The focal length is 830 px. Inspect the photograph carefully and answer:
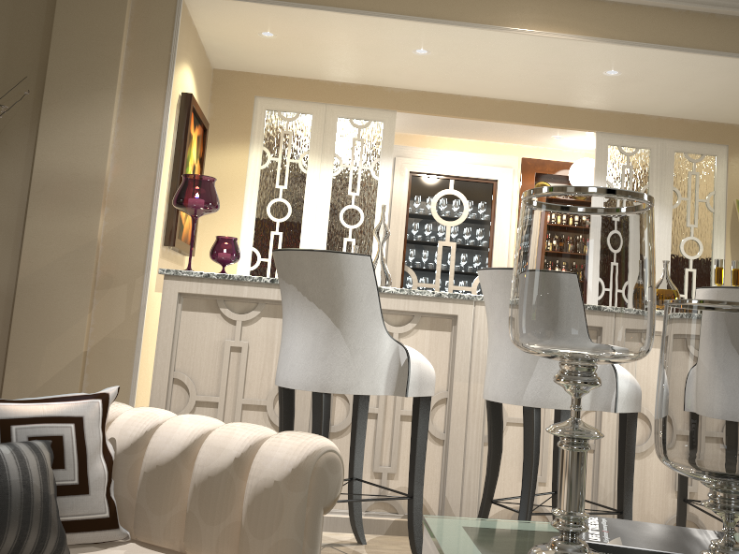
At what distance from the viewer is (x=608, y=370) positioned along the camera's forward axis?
99.1 inches

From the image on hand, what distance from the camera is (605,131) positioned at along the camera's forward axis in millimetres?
4702

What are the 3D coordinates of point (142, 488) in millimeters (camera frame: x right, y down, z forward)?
(-380, 354, 1439)

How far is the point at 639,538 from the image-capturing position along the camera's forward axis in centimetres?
169

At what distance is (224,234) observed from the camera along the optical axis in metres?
4.53

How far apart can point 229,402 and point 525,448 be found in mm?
1103

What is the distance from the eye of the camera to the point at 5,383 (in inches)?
131

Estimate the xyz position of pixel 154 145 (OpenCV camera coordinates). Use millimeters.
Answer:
(-894, -549, 3462)

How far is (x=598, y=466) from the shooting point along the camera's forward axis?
308 cm

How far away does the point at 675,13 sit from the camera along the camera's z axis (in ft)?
11.9

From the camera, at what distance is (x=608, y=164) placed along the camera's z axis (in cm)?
471

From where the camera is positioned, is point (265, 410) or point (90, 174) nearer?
point (265, 410)

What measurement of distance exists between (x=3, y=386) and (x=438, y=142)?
376 cm

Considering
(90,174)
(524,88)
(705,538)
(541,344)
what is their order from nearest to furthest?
(541,344), (705,538), (90,174), (524,88)

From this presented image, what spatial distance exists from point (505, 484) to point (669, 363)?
1862mm

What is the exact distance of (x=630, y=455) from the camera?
8.53 ft

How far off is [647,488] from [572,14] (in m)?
2.02

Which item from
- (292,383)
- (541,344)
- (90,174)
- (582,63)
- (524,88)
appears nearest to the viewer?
(541,344)

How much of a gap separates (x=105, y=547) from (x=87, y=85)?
2.48 metres

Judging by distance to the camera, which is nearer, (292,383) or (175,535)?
(175,535)

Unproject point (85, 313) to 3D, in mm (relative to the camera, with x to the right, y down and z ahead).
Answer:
(-1124, 140, 3353)

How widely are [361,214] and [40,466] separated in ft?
11.2
